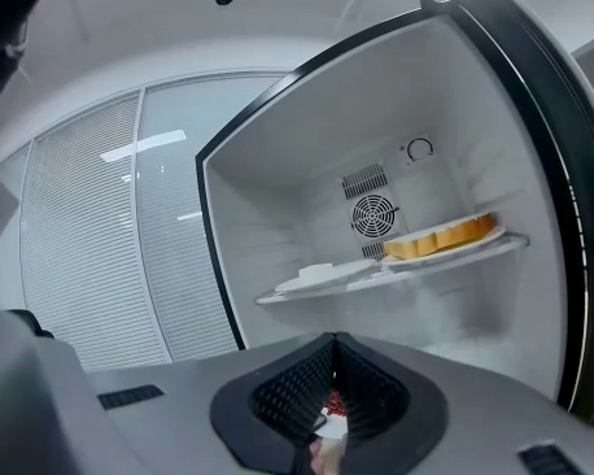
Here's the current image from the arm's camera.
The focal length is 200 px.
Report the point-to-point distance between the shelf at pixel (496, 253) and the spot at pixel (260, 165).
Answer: approx. 355 millimeters
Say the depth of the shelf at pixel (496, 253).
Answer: approx. 120 millimeters
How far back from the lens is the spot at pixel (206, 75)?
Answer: approx. 1134 millimeters
